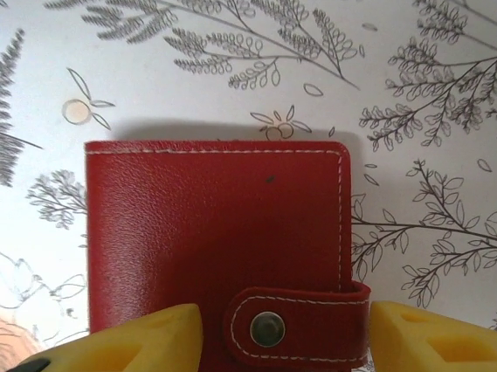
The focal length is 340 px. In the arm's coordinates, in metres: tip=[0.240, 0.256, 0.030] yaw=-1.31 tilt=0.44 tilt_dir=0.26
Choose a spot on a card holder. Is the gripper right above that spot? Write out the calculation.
Card holder: pixel (218, 258)
Where the gripper would land: (286, 318)
Gap right in the picture ≈ -0.018 m
Gap up in the picture ≈ 0.016 m
Picture right, in the arm's axes = (cos(yaw), sin(yaw)) = (cos(-1.31), sin(-1.31)) = (0.258, -0.966)
Picture up, in the arm's axes = (-sin(yaw), cos(yaw)) = (0.966, 0.258)
Move = gap right · picture right + gap up · picture up = -0.018 · (0.258, -0.966) + 0.016 · (0.966, 0.258) = (0.011, 0.022) m
Target = tip + move = (0.240, 0.256) + (0.011, 0.022) = (0.251, 0.278) m
Length of the move = √(0.011² + 0.022²) = 0.025 m
Lined up (within 0.02 m)? 0.025 ≥ 0.02, so no
